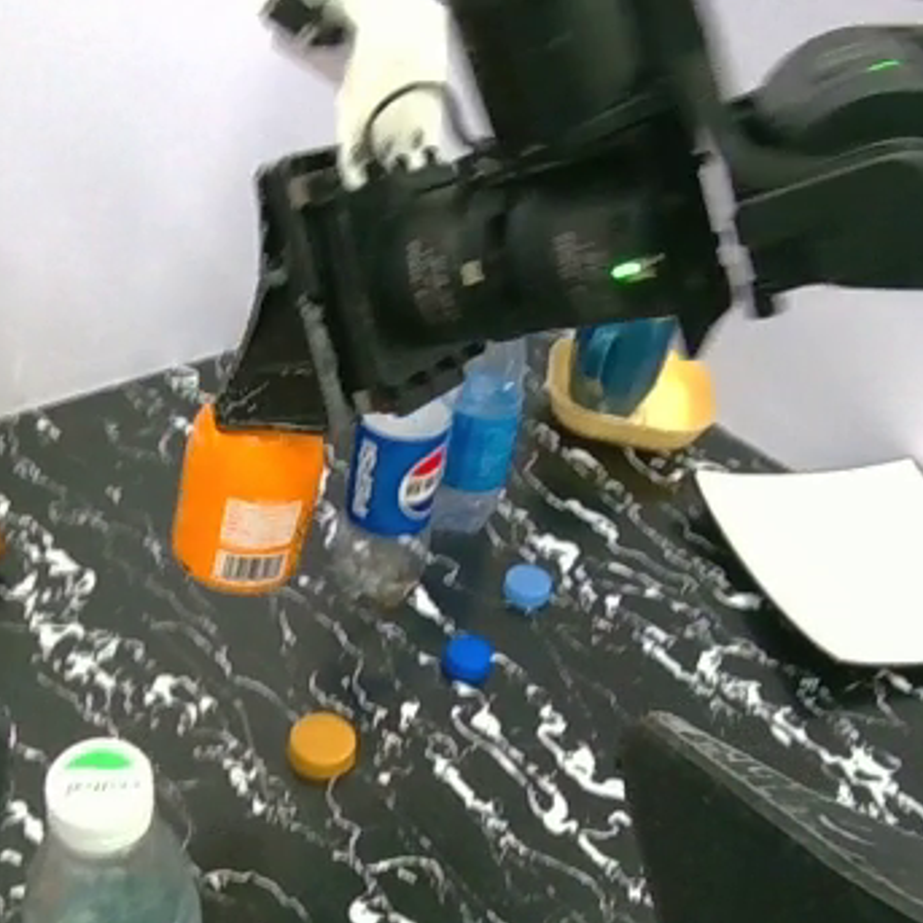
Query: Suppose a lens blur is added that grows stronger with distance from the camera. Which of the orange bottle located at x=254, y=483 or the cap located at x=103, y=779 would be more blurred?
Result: the orange bottle
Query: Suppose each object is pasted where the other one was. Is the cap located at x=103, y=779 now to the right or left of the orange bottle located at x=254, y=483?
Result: right
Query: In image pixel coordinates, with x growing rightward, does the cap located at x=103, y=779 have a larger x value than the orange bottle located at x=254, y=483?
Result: no
